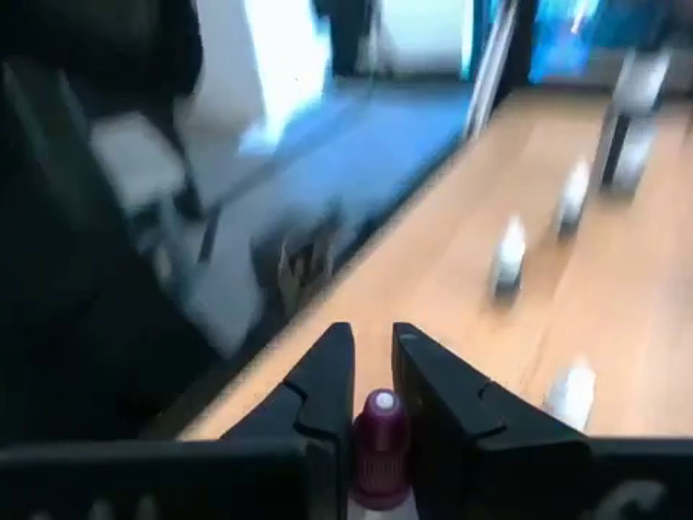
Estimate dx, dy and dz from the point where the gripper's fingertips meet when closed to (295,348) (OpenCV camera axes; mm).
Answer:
(-40, 37, 185)

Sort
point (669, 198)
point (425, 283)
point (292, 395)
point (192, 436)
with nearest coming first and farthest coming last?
point (292, 395) → point (192, 436) → point (425, 283) → point (669, 198)

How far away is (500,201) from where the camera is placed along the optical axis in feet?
1.40

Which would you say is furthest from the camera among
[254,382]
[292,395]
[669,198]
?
[669,198]

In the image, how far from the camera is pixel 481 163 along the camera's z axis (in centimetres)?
49.9

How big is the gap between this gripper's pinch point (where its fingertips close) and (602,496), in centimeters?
7.4

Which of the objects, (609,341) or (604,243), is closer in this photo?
(609,341)

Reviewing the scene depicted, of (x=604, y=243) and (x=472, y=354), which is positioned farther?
(x=604, y=243)

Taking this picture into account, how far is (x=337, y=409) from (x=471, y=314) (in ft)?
0.83

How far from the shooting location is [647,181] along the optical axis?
0.43 meters

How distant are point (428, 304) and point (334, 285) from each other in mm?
69

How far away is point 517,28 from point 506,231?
0.983 ft

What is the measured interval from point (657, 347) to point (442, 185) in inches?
9.66

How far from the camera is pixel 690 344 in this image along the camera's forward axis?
0.27 metres

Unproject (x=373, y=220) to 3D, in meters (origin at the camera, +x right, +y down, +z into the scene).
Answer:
(0.024, -0.035, 0.422)

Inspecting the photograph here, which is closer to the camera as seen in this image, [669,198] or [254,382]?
[254,382]

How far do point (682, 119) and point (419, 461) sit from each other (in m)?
0.59

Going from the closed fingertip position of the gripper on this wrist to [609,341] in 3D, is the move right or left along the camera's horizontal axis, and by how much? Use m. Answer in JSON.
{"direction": "right", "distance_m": 0.146}

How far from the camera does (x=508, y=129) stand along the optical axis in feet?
1.89

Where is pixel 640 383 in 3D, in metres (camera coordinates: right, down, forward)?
(0.155, 0.065, 0.251)

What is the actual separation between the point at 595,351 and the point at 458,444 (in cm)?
24.6

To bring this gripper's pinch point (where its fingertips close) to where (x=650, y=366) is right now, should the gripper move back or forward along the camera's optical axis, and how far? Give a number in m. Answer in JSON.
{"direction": "forward", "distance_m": 0.150}

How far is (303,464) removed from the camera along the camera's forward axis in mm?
36

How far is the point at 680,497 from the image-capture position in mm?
37

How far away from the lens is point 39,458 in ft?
0.11

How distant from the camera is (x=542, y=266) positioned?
13.42 inches

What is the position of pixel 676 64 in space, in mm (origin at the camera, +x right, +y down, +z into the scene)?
(343, -204, 495)
